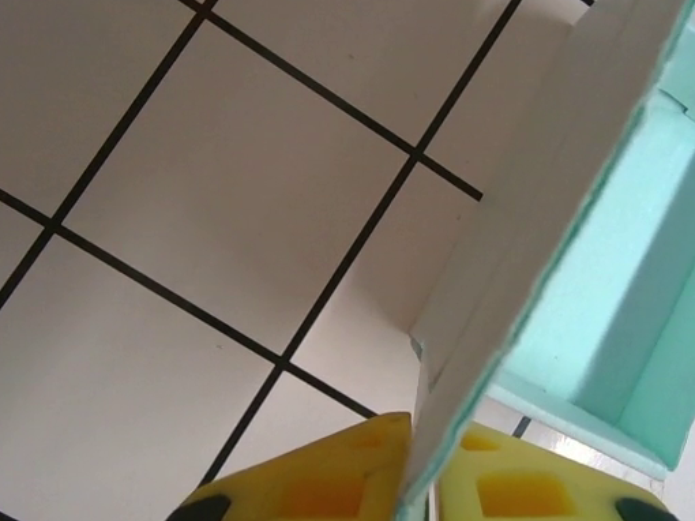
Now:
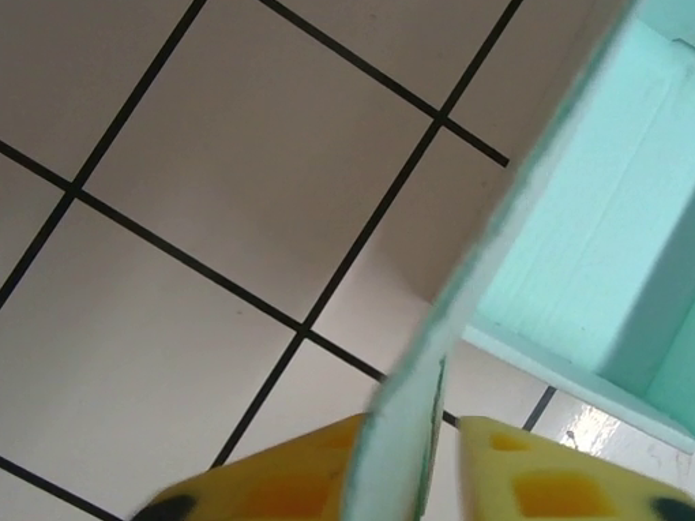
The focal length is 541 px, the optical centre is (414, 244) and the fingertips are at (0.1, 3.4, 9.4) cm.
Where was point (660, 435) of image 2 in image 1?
[632, 463]
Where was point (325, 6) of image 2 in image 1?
[304, 46]
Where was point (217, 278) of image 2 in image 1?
[196, 312]
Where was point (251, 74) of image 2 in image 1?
[231, 112]
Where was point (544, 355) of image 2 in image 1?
[517, 384]
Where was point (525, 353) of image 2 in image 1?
[498, 383]
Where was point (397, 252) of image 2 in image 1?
[374, 285]
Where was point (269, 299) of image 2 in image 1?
[247, 332]
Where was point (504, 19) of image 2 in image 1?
[479, 57]
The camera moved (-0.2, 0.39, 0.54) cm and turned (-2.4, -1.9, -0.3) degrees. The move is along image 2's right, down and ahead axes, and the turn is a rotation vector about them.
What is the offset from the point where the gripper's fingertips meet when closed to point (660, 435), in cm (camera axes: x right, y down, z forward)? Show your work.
Match in image 1: (632, 463)
Lens distortion: small
Without the rotation = (632, 463) rotated by (2.4, 1.9, 0.3) degrees = (648, 441)
Disparity in x = 648 - 660 = -12 px
Pixels from centre = 648 - 414 = 234 px
Depth = (focal length * move right - pixels from centre * move ahead) / disparity = (541 * (-0.2) - 234 * 0.54) / (-12) = (-108.2 - 126.36) / (-12) = -234.56 / (-12) = 19.5 cm
Right of the camera ≈ 9.0 cm
Down from the camera ≈ 7.0 cm
From the fingertips = (right, down, depth) - fingertips = (9.0, 7.0, 19.5) - (0.1, 3.4, 9.4) = (8.9, 3.6, 10.1) cm
Between the fingers? no
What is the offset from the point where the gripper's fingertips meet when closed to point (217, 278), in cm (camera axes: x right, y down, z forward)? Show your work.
Match in image 1: (196, 312)
Lens distortion: small
Without the rotation = (196, 312) rotated by (2.4, 1.9, 0.3) degrees = (217, 287)
Disparity in y = 287 - 278 = 9 px, too small to triangulate
Estimated depth ≈ 20.7 cm
Right of the camera = (x - centre x) * depth / focal length = (217 - 414) * 20.7 / 541 = -7.5 cm
Down from the camera = (y - centre y) * depth / focal length = (278 - 244) * 20.7 / 541 = 1.3 cm
From the fingertips = (right, down, depth) - fingertips = (-7.5, 1.3, 20.7) - (0.1, 3.4, 9.4) = (-7.6, -2.1, 11.3) cm
Between the fingers? no
